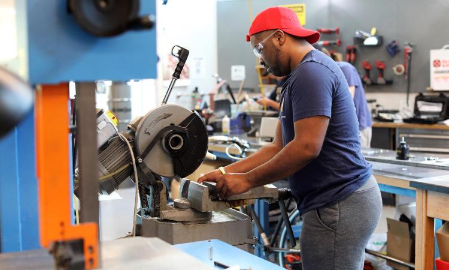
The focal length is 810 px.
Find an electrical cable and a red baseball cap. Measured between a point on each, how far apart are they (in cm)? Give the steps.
Electrical cable: pixel (136, 182), depth: about 293.8 cm
Red baseball cap: pixel (281, 23), depth: about 311.8 cm
Gap in the image plane: about 80.9 cm
Depth gap = 311.8 - 293.8 = 18.0 cm
Distance = sqrt(gap in the image plane^2 + depth gap^2) = sqrt(80.9^2 + 18.0^2) = 82.9 cm
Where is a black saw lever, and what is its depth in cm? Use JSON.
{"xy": [178, 69], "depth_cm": 320.8}
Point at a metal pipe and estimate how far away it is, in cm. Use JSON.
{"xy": [390, 258], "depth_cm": 449.0}
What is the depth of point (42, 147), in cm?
201.2
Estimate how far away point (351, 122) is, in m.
3.042
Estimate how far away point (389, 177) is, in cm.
411.1
